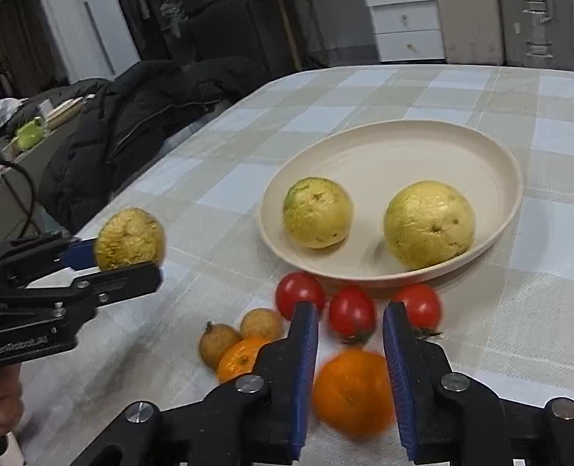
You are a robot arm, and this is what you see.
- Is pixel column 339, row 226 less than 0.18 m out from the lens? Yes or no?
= No
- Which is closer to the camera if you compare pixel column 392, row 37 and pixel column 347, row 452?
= pixel column 347, row 452
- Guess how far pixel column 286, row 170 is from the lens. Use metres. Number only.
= 0.314
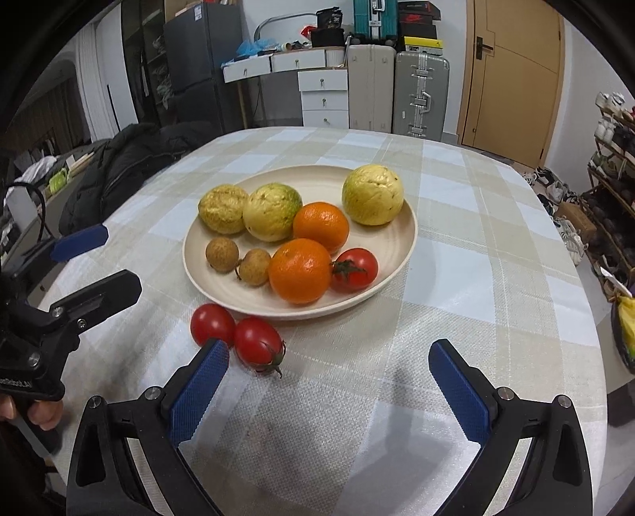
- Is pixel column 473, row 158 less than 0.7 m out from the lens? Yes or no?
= Yes
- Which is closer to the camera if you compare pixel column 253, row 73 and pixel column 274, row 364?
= pixel column 274, row 364
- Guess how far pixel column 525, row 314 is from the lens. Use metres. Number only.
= 0.148
